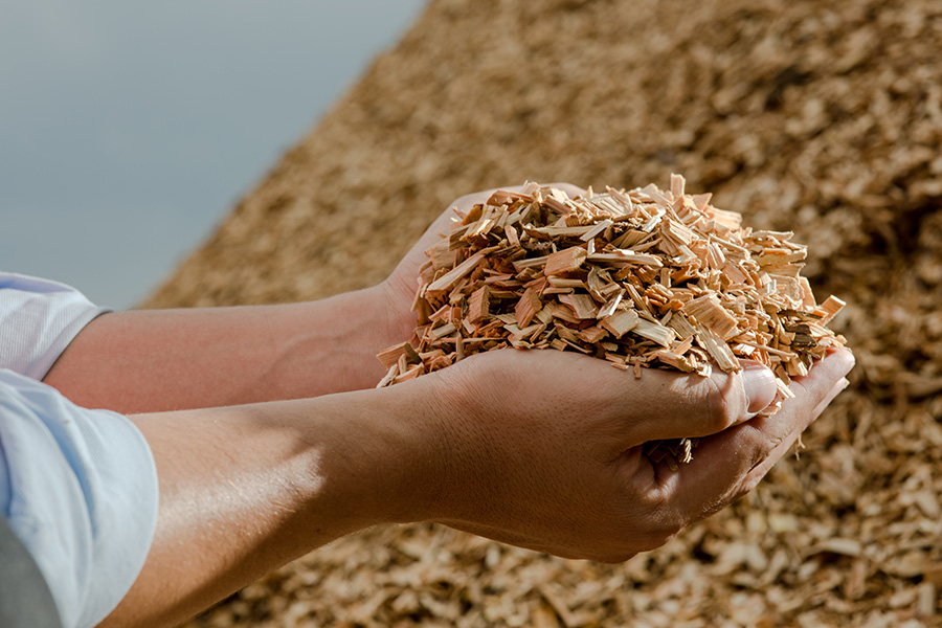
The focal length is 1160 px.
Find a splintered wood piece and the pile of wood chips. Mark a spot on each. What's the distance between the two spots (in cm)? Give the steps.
Splintered wood piece: at (456, 272), depth ≈ 48.5 cm
Pile of wood chips: at (617, 288), depth ≈ 45.1 cm
Offset across the image ≈ 6.3 cm
Depth offset = 48.5 - 45.1 = 3.4 cm
Total distance = √(offset across the image² + depth offset²) = √(6.3² + 3.4²) = 7.2 cm
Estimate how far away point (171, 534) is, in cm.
35.6
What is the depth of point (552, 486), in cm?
45.6
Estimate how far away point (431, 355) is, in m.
0.49
